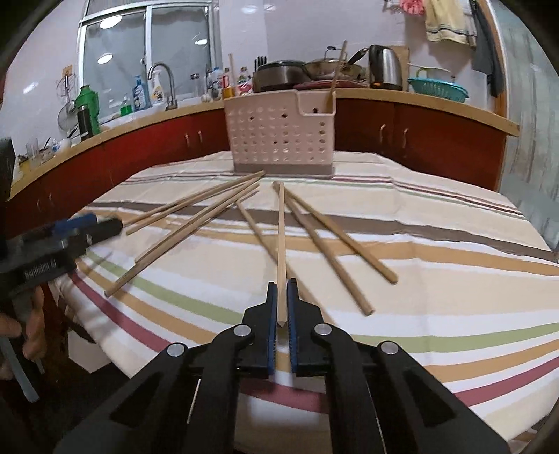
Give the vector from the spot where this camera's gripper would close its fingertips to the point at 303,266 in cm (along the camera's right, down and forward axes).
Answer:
(1.7, -1.1, 4.5)

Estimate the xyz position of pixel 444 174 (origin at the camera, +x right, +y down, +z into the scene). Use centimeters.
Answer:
(50.2, -18.6, 49.3)

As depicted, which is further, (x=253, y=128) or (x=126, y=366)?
(x=253, y=128)

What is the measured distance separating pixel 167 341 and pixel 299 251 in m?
0.131

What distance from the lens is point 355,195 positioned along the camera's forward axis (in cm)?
27.3

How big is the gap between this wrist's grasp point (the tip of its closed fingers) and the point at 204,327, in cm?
5.8

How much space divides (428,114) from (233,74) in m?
1.243

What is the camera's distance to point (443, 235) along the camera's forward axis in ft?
0.605

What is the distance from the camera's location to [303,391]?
3.60 inches

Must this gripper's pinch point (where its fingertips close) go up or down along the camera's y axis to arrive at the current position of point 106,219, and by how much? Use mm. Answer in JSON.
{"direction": "up", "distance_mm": 50}

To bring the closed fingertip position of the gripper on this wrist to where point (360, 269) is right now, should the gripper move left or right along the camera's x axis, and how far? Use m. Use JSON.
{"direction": "right", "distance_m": 0.063}

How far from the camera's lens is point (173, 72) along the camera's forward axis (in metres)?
1.100

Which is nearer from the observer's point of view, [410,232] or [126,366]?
[126,366]

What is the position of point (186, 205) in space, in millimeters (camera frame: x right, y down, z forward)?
(-137, -44, 290)

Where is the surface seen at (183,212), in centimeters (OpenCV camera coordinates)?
(-13.5, -3.3, 27.5)

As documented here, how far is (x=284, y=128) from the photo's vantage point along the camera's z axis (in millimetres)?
304

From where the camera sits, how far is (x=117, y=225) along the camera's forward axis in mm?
141

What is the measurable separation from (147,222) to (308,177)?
256mm

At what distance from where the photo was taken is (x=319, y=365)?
2.57 inches

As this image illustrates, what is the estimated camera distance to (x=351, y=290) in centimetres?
14.6

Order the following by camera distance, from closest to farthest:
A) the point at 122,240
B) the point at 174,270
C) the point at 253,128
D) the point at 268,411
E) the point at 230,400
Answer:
the point at 230,400, the point at 268,411, the point at 174,270, the point at 122,240, the point at 253,128

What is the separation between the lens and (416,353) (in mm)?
97

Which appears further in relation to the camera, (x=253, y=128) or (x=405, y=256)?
(x=253, y=128)

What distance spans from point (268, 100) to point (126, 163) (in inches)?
28.43

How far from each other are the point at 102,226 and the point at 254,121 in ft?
0.899

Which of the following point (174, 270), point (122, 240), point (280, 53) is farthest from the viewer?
point (280, 53)

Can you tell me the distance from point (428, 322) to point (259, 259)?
0.145 metres
